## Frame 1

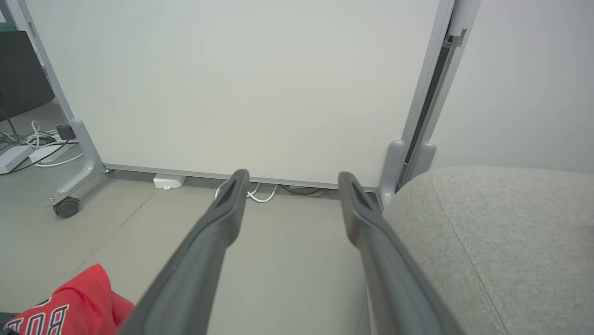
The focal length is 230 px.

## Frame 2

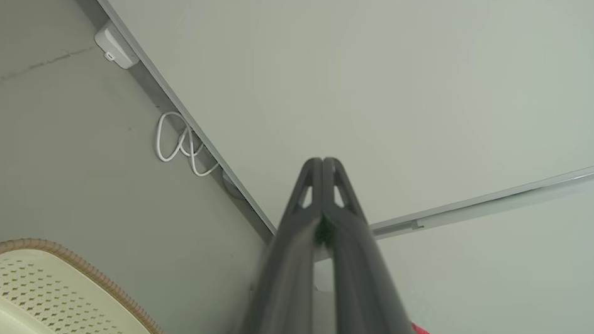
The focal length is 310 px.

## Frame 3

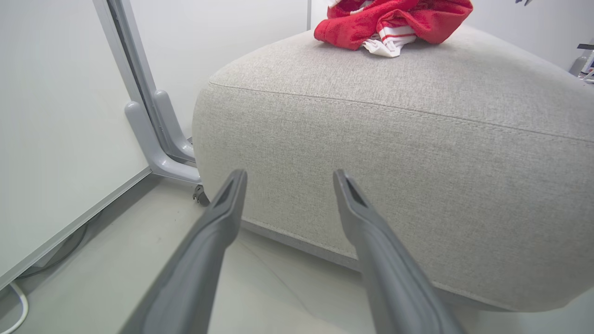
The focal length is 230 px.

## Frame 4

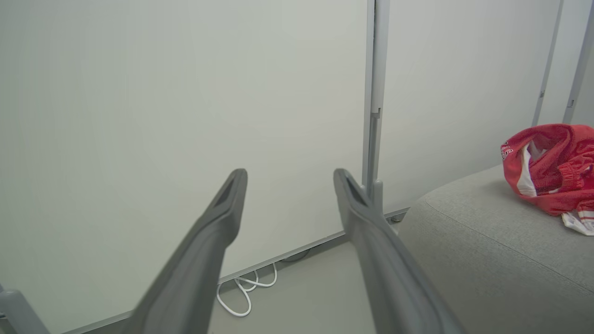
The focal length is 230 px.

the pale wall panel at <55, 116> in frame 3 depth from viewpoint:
0.371 metres
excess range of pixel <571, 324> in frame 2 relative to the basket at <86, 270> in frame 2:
0.692 metres
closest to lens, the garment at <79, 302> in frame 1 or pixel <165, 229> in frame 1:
the garment at <79, 302> in frame 1
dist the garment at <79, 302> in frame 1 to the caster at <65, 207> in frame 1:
0.674 metres
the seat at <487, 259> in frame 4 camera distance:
0.370 metres
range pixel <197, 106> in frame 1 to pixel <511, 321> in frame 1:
0.679 metres
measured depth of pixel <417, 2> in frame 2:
0.553 metres
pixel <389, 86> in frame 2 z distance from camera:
0.662 metres
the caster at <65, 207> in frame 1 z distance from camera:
0.648 metres
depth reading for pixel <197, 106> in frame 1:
0.611 metres
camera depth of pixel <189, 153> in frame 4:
0.534 metres
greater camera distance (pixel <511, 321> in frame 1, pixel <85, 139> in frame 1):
pixel <85, 139> in frame 1
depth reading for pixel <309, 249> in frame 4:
0.853 metres
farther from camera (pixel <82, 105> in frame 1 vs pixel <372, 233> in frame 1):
pixel <82, 105> in frame 1
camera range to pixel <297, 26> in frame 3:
1.238 metres
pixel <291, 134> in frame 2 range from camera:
0.776 metres
